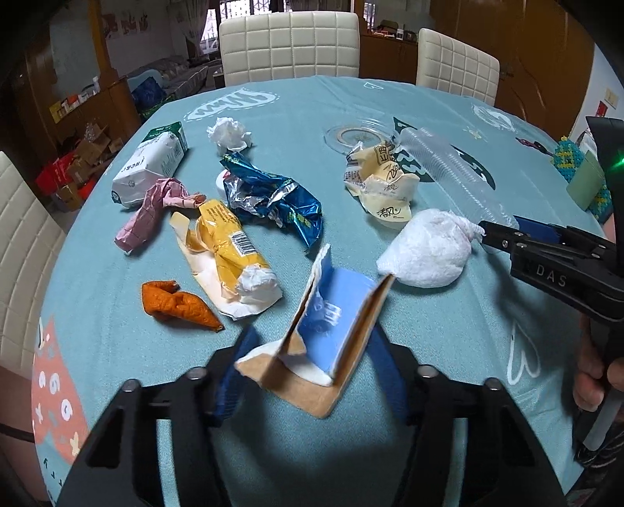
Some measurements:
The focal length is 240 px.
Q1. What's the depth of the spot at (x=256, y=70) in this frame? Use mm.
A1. 494 mm.

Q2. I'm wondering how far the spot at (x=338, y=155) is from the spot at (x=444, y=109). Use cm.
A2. 33.4 cm.

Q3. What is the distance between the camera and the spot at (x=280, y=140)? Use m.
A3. 0.237 m.

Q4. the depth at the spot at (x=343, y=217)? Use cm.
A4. 17.2 cm.

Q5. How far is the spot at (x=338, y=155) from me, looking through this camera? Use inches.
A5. 8.7 in.

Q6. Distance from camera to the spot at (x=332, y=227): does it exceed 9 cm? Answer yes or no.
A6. Yes.

